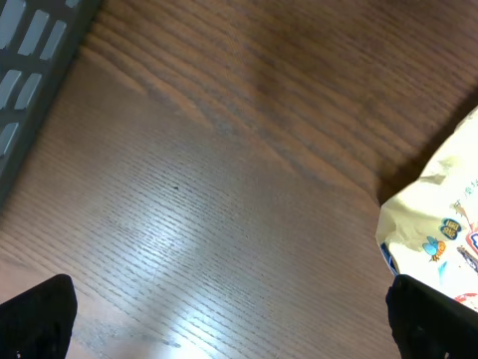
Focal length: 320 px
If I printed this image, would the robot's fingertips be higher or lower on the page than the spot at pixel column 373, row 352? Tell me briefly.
In the image, the robot's fingertips appear higher than the spot at pixel column 373, row 352.
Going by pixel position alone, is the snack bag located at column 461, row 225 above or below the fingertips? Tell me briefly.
In the image, the snack bag located at column 461, row 225 is above the fingertips.
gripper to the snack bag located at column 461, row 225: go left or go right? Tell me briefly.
Right, that's it.
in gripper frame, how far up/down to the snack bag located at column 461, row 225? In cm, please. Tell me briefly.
Shift 5.2 cm down.
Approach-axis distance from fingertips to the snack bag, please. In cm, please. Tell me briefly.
About 11.2 cm, forward only.
